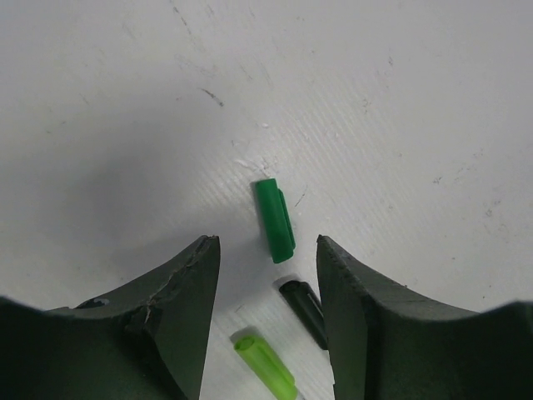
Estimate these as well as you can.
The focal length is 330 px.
[request] How far is it from the fingertips to the green cap at (x=252, y=347)?
[reply] Close to 2.1in.
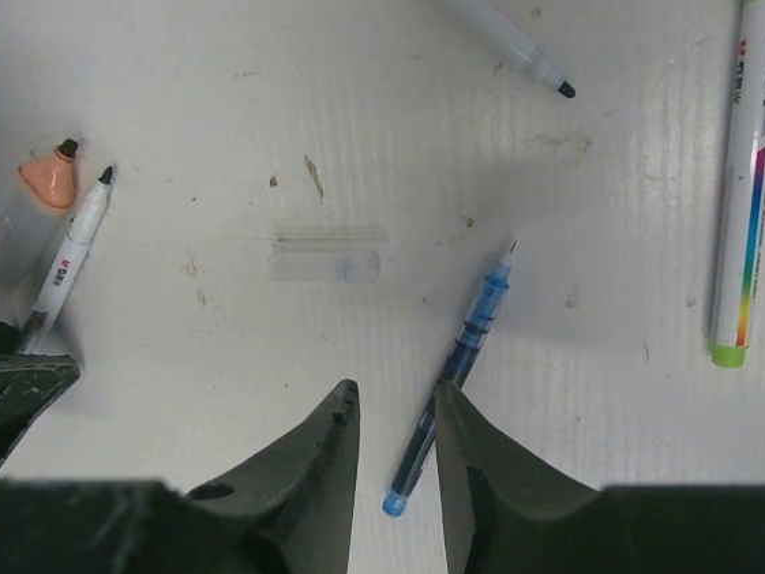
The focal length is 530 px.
[request] How far is it from the fingertips to the white pen at (x=75, y=248)?
[reply] Close to 6.6in.
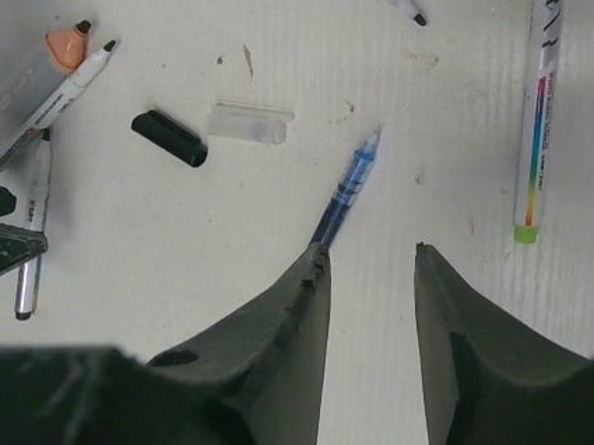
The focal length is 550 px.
[request] How far is it from the fingertips to the thin white pen at (x=91, y=67)?
[reply] Close to 8.5in.
